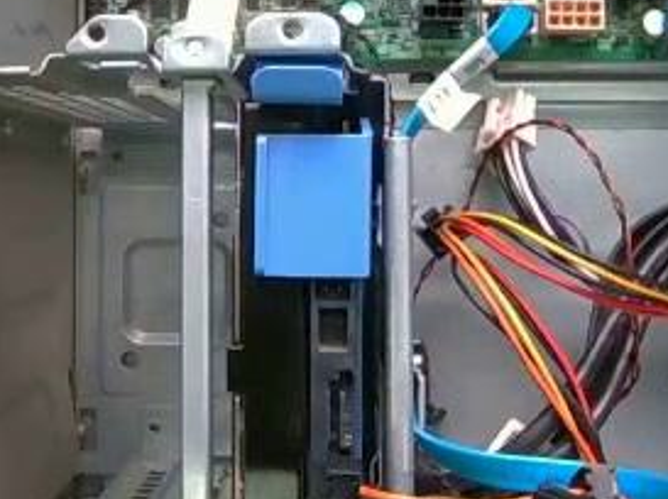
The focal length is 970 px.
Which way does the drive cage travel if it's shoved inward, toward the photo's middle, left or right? Right.
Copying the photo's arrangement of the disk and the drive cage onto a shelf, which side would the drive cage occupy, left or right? Left.
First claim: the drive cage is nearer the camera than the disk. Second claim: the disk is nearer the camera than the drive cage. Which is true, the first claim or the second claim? The second claim.
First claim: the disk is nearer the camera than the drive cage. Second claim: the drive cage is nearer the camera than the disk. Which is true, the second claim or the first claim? The first claim.
